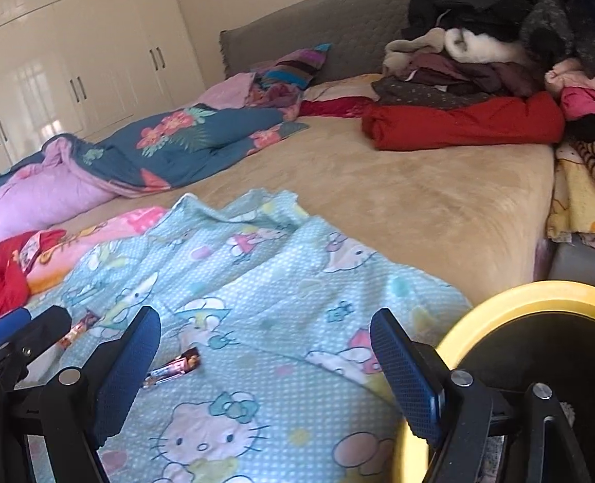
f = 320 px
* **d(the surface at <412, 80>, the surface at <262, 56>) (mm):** 1416
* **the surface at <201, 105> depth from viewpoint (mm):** 952
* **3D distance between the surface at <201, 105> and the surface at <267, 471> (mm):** 1034
